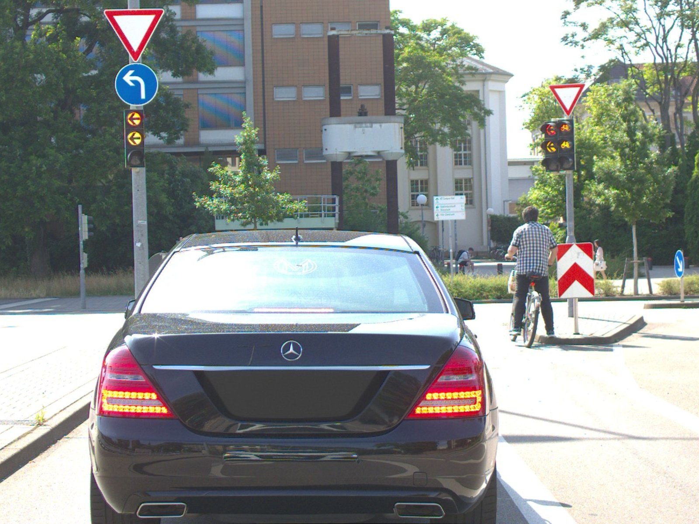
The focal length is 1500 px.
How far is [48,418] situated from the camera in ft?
36.5

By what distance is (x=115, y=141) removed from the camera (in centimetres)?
5959

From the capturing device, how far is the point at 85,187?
196ft

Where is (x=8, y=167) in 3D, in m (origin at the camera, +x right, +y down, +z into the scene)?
(-13.13, -3.62, 57.47)

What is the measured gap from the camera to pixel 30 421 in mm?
11216

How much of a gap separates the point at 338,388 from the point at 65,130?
5495 centimetres

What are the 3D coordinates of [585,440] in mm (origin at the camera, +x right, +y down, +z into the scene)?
(1750, 1318, 11110)

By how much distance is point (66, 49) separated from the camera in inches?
2277

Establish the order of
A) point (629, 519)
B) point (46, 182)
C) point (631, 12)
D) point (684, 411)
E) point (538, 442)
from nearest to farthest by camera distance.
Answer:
point (629, 519) < point (538, 442) < point (684, 411) < point (46, 182) < point (631, 12)

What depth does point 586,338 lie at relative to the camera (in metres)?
20.4

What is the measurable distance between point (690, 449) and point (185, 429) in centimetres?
566

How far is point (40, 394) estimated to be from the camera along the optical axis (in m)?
13.0

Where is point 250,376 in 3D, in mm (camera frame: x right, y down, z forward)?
(-403, 460, 6056)

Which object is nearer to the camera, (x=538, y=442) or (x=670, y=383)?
(x=538, y=442)

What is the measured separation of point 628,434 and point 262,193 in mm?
37100

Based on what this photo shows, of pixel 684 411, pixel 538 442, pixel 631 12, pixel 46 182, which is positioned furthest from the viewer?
pixel 631 12

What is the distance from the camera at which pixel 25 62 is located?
2248 inches

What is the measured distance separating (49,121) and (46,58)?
395 cm

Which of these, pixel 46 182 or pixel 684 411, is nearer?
pixel 684 411

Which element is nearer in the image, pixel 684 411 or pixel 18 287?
pixel 684 411

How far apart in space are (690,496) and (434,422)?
3269mm

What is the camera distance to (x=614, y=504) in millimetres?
8494

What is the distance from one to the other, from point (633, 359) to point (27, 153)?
4381 cm
